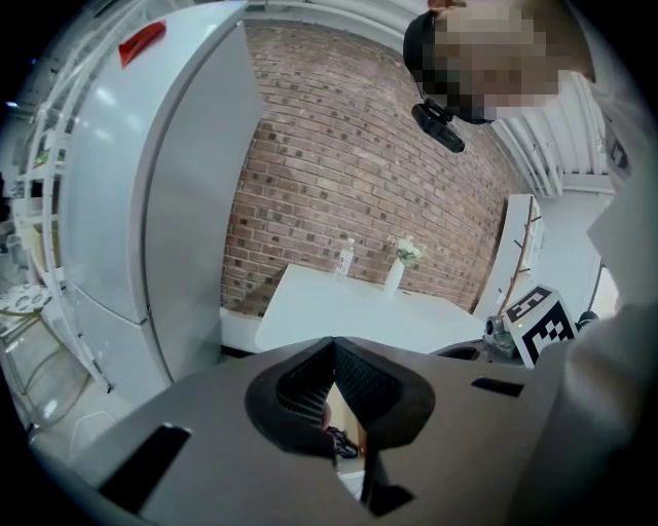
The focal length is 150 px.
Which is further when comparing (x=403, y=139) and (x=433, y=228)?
(x=433, y=228)

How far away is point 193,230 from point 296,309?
0.41 m

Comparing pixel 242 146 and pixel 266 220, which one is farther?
pixel 266 220

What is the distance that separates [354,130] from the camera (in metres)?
0.69

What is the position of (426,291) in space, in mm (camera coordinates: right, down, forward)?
(720, 218, 1042)

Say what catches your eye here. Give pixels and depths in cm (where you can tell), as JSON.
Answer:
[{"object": "tall white cabinet", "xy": [166, 207]}, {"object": "vase", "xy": [398, 272], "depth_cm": 77.6}, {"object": "bottle", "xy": [344, 258], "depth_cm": 74.1}, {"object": "brick wall", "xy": [360, 155], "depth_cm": 73.4}]

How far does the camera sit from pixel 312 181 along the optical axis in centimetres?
73.4

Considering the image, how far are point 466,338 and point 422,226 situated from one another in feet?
2.26

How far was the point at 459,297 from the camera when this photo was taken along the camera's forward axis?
1144 mm

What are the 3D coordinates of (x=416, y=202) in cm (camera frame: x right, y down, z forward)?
(54.0, -37.0, 85.4)

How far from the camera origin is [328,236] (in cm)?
82.3

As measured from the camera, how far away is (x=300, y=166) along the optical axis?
70.5cm

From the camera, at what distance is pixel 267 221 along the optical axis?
2.462 ft

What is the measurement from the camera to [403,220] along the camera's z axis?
2.853 feet

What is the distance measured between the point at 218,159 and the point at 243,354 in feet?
3.64

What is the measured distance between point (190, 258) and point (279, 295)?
328 mm

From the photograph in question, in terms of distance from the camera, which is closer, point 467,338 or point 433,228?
point 467,338

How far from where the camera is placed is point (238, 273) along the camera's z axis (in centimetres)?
79.0
